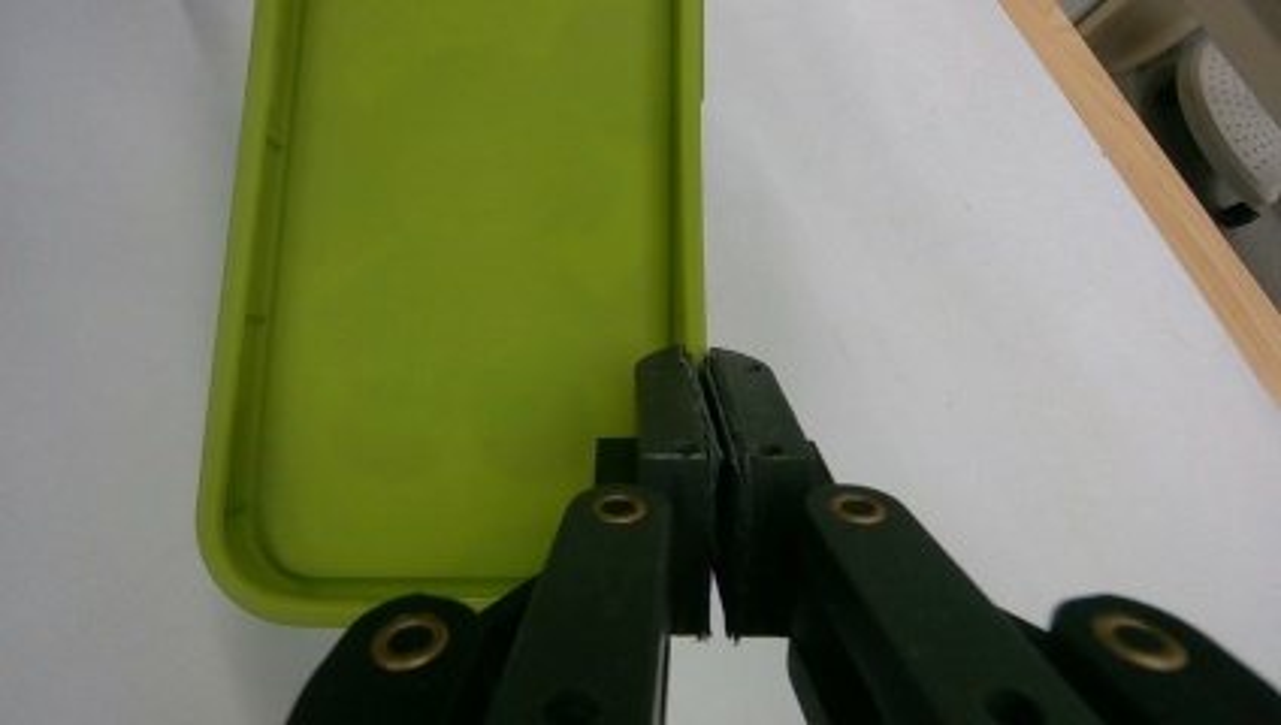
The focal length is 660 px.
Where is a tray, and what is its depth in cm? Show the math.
Pixel: (463, 249)
Opposite edges: (222, 312), (702, 312)
Size in the image = 702 - 222 = 480 px
Real size: about 6.6 cm
Distance = focal length * real size / size in the image = 660 * 6.6 / 480 = 9.1 cm
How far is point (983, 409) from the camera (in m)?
0.257
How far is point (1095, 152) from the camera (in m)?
0.338
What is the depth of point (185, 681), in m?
0.150
